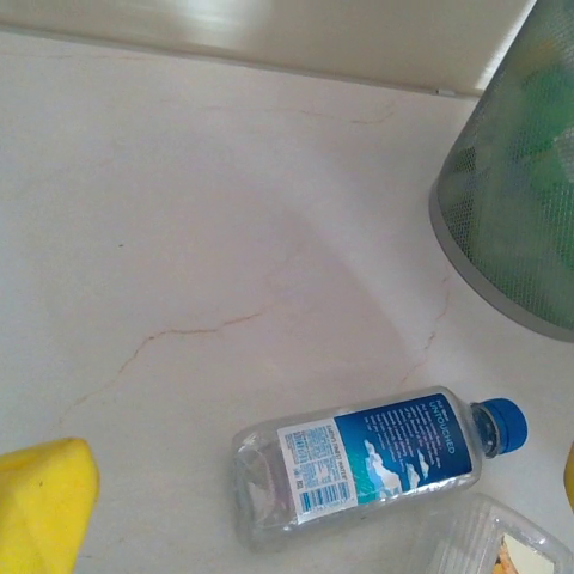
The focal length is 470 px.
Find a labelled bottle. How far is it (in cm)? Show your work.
Location: (319, 469)
Edges: (359, 404), (391, 506)
Span in the image = sqrt((391 - 359)^2 + (506 - 404)^2) = 107 px
True span: about 4.7 cm
Distance from the camera = focal length * true span / span in the image = 470 * 4.7 / 107 = 20.6 cm
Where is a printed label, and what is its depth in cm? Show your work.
Location: (347, 460)
Edges: (365, 410), (386, 497)
Span in the image = sqrt((386 - 365)^2 + (497 - 410)^2) = 89 px
True span: about 3.9 cm
Distance from the camera = focal length * true span / span in the image = 470 * 3.9 / 89 = 20.6 cm
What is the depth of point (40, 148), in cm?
32.8
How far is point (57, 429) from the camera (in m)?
0.23
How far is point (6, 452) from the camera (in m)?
0.22
